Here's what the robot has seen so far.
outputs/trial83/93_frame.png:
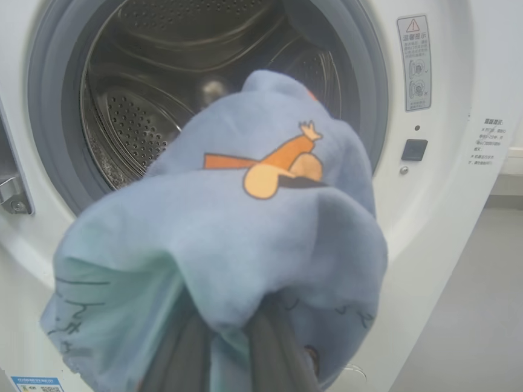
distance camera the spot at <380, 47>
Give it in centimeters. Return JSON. {"result_cm": 26.8}
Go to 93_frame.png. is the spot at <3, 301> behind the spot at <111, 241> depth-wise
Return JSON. {"result": true}
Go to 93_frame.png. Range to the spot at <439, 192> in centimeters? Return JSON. {"result_cm": 32.0}
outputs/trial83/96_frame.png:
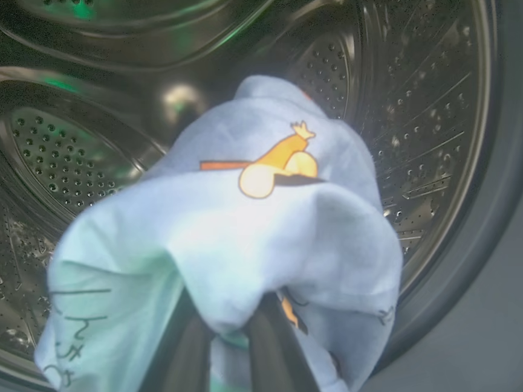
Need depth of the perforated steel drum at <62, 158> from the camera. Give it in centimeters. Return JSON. {"result_cm": 37.5}
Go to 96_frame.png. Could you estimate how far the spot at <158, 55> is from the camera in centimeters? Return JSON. {"result_cm": 35.4}
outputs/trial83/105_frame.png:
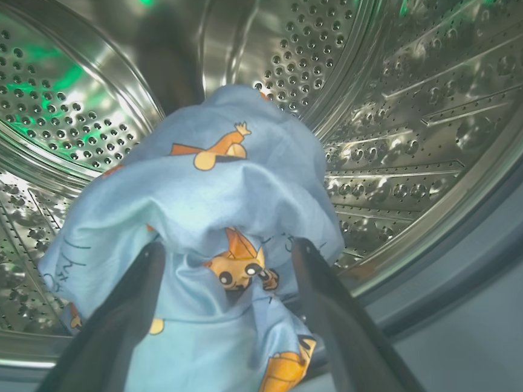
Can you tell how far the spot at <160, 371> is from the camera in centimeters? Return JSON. {"result_cm": 11.8}
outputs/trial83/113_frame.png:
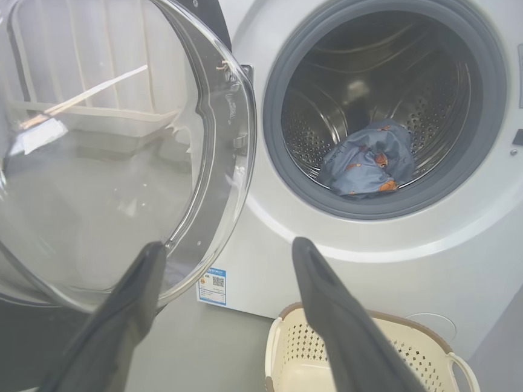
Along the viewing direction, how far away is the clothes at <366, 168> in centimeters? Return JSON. {"result_cm": 55.3}
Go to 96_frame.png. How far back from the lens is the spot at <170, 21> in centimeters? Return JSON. {"result_cm": 33.9}
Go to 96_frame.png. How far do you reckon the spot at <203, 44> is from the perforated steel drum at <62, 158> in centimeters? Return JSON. {"result_cm": 23.6}
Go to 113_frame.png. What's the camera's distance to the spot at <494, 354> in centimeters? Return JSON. {"result_cm": 62.9}
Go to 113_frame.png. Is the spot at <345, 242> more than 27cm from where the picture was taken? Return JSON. {"result": true}
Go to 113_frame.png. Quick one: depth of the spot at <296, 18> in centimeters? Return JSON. {"result_cm": 42.2}
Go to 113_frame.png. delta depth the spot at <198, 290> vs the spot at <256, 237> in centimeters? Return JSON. {"result_cm": 10.2}
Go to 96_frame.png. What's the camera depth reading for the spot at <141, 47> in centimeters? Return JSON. {"result_cm": 34.6}
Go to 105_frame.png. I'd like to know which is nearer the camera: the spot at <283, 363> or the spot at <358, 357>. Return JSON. {"result": "spot at <358, 357>"}
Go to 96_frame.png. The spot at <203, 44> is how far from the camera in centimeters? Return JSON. {"result_cm": 35.9}
